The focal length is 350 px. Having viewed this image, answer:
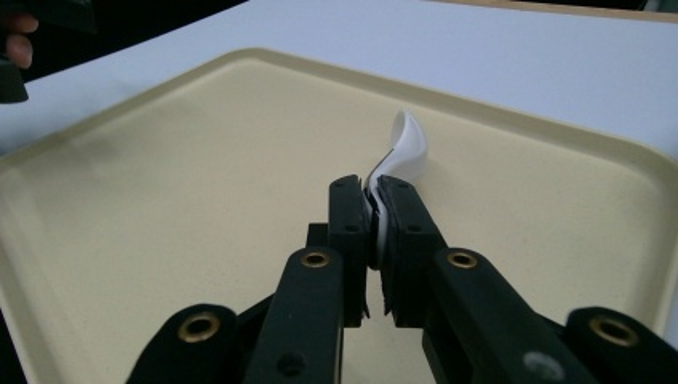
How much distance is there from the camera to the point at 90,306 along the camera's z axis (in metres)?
0.17

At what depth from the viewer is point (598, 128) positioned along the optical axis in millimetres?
218

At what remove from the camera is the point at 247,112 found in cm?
28.3

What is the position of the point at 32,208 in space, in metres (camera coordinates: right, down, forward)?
(-0.200, 0.011, 0.226)

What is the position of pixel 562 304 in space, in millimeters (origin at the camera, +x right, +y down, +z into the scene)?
(89, 45, 138)

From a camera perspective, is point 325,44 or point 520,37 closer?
point 520,37

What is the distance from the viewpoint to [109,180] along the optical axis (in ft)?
0.79

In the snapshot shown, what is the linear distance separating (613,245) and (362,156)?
0.14m

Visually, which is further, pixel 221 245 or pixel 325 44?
pixel 325 44

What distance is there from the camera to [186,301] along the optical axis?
16.2 cm

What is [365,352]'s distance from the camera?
135 mm

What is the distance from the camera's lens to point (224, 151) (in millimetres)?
248

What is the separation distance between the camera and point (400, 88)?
26.4 centimetres

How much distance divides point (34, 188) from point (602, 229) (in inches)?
13.67

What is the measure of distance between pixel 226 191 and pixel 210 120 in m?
0.09

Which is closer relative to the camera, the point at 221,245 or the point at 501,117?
the point at 221,245

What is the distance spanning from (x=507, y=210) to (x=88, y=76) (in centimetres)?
45.9

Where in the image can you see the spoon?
[405,151]
